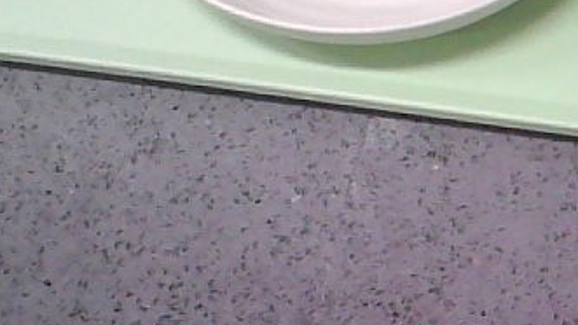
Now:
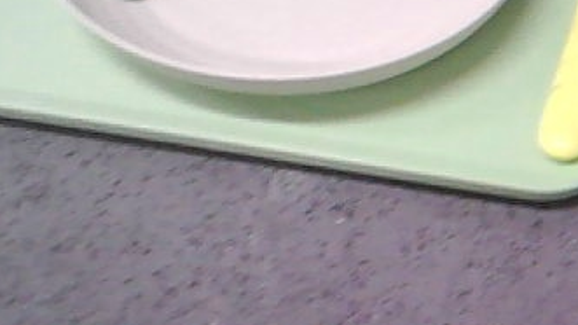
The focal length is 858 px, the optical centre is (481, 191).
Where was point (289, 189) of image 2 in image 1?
[384, 137]
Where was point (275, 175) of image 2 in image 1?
[369, 123]
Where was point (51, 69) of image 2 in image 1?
[150, 23]
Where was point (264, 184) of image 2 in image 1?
[360, 132]
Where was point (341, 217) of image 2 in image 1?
[436, 163]
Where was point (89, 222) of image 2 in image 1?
[200, 175]
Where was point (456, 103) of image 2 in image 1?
[545, 43]
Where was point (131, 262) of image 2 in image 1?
[243, 214]
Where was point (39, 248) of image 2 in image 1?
[156, 202]
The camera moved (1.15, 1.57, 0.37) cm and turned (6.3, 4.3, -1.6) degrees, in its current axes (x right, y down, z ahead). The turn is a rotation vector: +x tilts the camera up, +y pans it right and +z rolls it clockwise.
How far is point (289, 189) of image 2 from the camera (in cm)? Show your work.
In image 1: (384, 137)
Lens distortion: small
With the camera's turn undone = (384, 137) rotated by (-6.3, -4.3, 1.6) degrees = (318, 228)
Parallax in y = 228 - 189 = 39 px
Pixels from centre = 228 - 191 = 37 px
Depth = (focal length * move down - pixels from centre * move ahead) / parallax = (858 * 1.57 - 37 * 0.37) / 39 = (1347.06 - 13.69) / 39 = 1333.37 / 39 = 34.2 cm
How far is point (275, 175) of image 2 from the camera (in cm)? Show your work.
In image 1: (369, 123)
Lens distortion: small
With the camera's turn undone = (369, 123) rotated by (-6.3, -4.3, 1.6) degrees = (304, 213)
Parallax in y = 213 - 175 = 38 px
Pixels from centre = 213 - 191 = 22 px
Depth = (focal length * move down - pixels from centre * move ahead) / parallax = (858 * 1.57 - 22 * 0.37) / 38 = (1347.06 - 8.14) / 38 = 1338.92 / 38 = 35.2 cm
